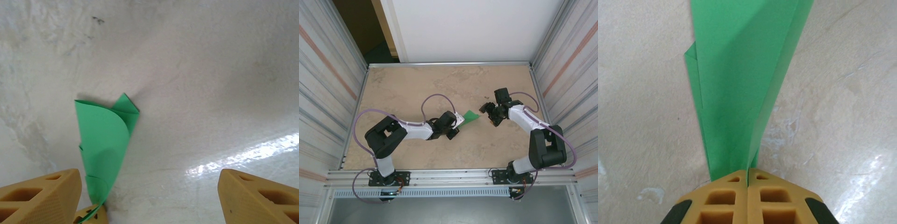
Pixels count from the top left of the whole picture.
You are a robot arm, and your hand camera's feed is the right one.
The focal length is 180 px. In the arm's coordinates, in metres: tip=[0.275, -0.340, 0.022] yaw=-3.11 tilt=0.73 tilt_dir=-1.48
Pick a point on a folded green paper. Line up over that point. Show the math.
Folded green paper: at (742, 70)
Going straight down, the gripper lands at: (747, 176)
Error right in the image ≈ -0.004 m
Error up in the image ≈ 0.062 m
Image right, in the arm's axes = (cos(yaw), sin(yaw)) = (cos(-3.11), sin(-3.11)) = (-1.000, -0.032)
Image up, in the arm's axes = (-sin(yaw), cos(yaw)) = (0.032, -1.000)
Move = error right × image right + error up × image up = -0.004 × (-1.000, -0.032) + 0.062 × (0.032, -1.000) = (0.006, -0.062) m
Goal = tip + move = (0.275, -0.340) + (0.006, -0.062) = (0.281, -0.402) m
Distance to move = √(0.006² + (-0.062)²) = 0.062 m
Lined up before moving (within 0.02 m)? 0.062 ≥ 0.02, so no
